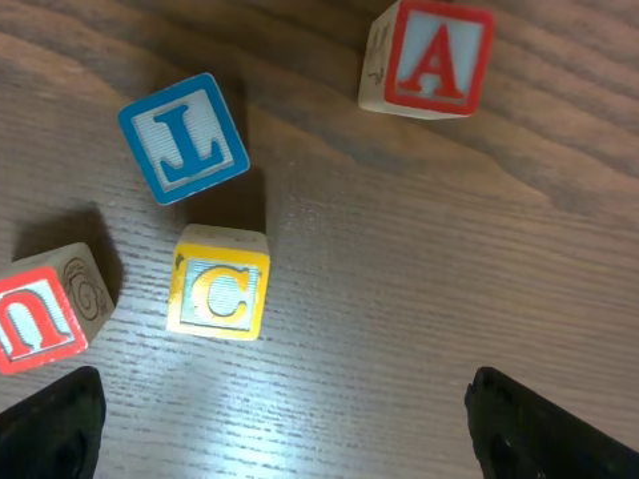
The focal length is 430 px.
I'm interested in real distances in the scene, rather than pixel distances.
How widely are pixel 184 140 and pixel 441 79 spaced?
7.7 centimetres

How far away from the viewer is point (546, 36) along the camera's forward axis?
16.3 centimetres

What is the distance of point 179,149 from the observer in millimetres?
122

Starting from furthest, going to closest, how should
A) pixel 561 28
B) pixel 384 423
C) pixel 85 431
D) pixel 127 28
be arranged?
pixel 384 423 > pixel 561 28 > pixel 127 28 > pixel 85 431

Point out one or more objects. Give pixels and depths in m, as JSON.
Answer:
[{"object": "block", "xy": [430, 59], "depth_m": 0.128}]

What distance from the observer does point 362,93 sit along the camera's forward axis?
152 millimetres

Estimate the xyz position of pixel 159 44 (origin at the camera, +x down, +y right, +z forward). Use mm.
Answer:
(-66, -54, 142)

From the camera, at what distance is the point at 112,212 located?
0.15 metres

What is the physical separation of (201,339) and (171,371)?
1.9 cm

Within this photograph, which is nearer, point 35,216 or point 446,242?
point 35,216

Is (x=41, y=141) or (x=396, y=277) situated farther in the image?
(x=396, y=277)

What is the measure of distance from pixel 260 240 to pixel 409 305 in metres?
0.07

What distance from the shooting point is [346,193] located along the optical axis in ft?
0.54

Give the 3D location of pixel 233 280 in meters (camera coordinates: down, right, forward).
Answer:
(0.013, -0.027, 0.135)

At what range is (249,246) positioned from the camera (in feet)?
0.46

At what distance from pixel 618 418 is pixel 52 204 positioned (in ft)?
0.86

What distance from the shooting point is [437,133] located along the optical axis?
0.17 m

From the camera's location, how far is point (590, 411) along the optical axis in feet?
0.69
